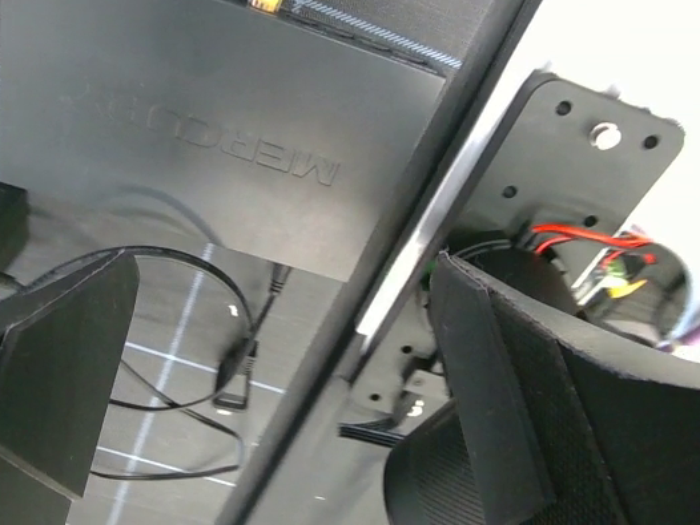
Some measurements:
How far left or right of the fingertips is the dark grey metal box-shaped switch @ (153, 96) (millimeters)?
The TCP must translate sideways to align with the dark grey metal box-shaped switch @ (153, 96), by 49 mm left.
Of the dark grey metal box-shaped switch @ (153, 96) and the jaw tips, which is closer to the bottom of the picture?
The jaw tips are nearer the bottom of the picture than the dark grey metal box-shaped switch @ (153, 96).
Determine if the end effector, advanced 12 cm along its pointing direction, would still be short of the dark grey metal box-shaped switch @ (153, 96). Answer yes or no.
No
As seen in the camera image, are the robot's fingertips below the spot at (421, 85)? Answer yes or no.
Yes.
